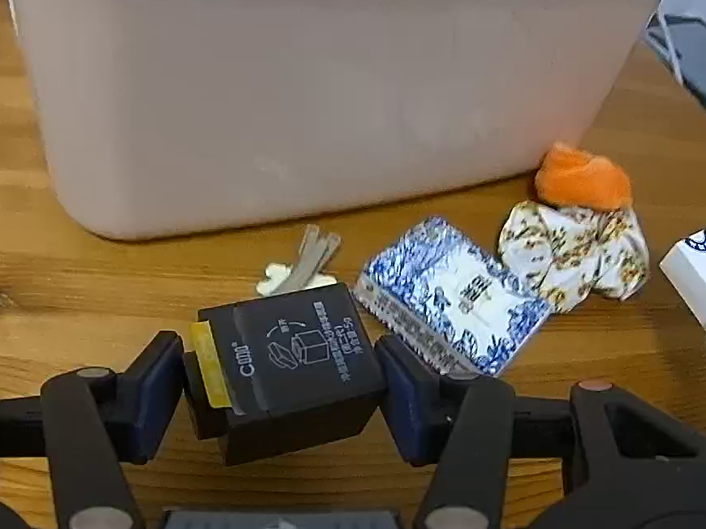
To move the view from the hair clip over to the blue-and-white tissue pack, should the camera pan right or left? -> right
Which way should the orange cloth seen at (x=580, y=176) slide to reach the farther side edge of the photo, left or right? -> left
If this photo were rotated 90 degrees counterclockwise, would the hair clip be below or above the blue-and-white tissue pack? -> below
